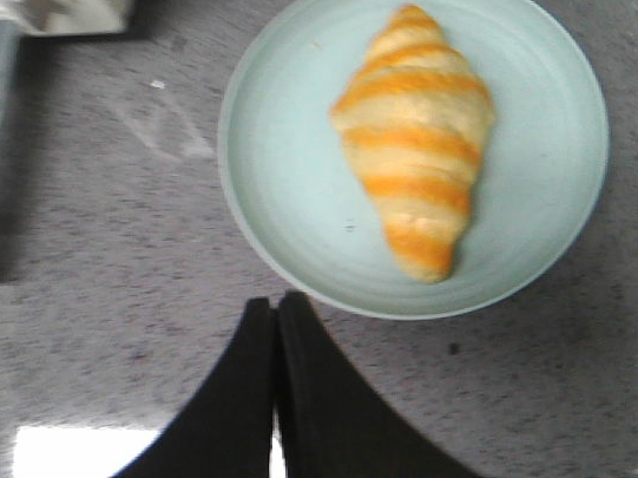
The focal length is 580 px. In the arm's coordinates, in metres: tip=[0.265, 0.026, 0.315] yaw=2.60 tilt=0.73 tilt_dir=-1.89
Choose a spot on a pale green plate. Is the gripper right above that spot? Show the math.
Pale green plate: pixel (301, 207)
Spot straight below the gripper: (359, 369)
Gap right in the image ~ -0.025 m
Gap up in the image ~ 0.089 m
Image right, in the arm's axes = (cos(yaw), sin(yaw)) = (cos(2.60), sin(2.60)) = (-0.857, 0.516)
Image up, in the arm's axes = (-sin(yaw), cos(yaw)) = (-0.516, -0.857)
Move = gap right * image right + gap up * image up = -0.025 * (-0.857, 0.516) + 0.089 * (-0.516, -0.857) = (-0.024, -0.089) m
Target = tip + move = (0.265, 0.026) + (-0.024, -0.089) = (0.241, -0.063) m
Distance to move = sqrt((-0.024)**2 + (-0.089)**2) = 0.092 m
Lined up (within 0.02 m)? 0.092 >= 0.02, so no
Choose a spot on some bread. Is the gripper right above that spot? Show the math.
Bread: pixel (413, 112)
Spot straight below the gripper: (359, 369)
Gap right in the image ~ 0.041 m
Gap up in the image ~ 0.119 m
Image right, in the arm's axes = (cos(yaw), sin(yaw)) = (cos(2.60), sin(2.60)) = (-0.857, 0.516)
Image up, in the arm's axes = (-sin(yaw), cos(yaw)) = (-0.516, -0.857)
Move = gap right * image right + gap up * image up = 0.041 * (-0.857, 0.516) + 0.119 * (-0.516, -0.857) = (-0.097, -0.081) m
Target = tip + move = (0.265, 0.026) + (-0.097, -0.081) = (0.168, -0.055) m
Distance to move = sqrt((-0.097)**2 + (-0.081)**2) = 0.126 m
Lined up (within 0.02 m)? 0.126 >= 0.02, so no
